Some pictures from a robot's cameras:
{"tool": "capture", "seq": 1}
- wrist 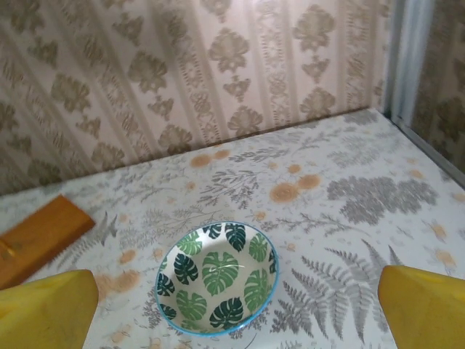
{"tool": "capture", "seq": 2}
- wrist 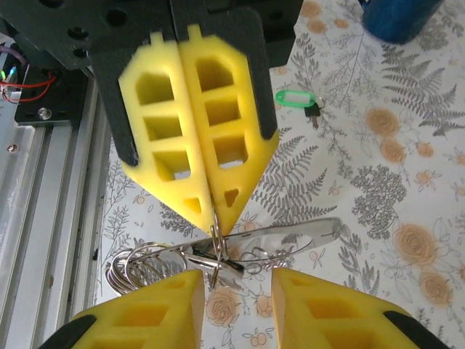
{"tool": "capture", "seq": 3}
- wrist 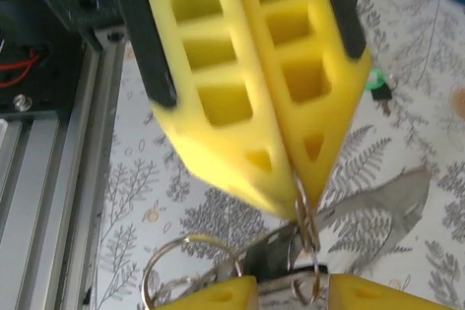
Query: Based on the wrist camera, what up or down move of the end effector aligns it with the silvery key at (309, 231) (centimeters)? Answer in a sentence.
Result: The up/down offset of the silvery key at (309, 231) from the tool axis, in the end effector's frame, is 1.5 cm up.
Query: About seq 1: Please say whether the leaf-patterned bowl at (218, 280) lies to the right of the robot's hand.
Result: nope
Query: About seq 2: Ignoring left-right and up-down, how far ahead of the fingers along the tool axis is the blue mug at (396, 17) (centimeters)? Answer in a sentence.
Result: The gripper's remaining advance to be level with the blue mug at (396, 17) is 34.4 cm.
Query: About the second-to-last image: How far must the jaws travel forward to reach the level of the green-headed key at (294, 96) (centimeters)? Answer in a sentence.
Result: The green-headed key at (294, 96) lies ahead of the gripper tips, along the gripper axis, by 28.6 cm.
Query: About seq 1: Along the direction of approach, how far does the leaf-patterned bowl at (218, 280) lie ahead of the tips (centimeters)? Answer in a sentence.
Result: The forward distance from the fingertips along the tool axis to the leaf-patterned bowl at (218, 280) is 16.6 cm.
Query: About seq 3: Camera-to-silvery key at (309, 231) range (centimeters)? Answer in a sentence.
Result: The camera sees the silvery key at (309, 231) at a depth of 9.1 cm.
